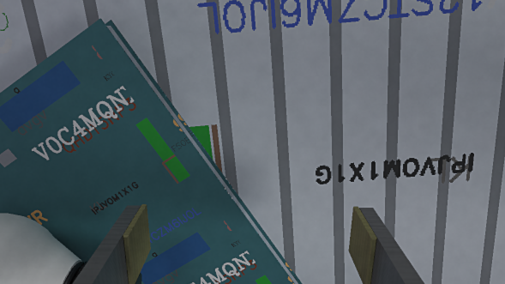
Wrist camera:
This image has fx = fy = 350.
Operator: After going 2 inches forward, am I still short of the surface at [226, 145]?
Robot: nope
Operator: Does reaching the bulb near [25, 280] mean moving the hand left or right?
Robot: left
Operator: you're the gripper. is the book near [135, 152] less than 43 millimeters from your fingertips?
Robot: nope
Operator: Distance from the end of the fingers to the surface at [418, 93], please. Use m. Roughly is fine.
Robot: 0.10
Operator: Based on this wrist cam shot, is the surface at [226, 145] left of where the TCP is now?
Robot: yep
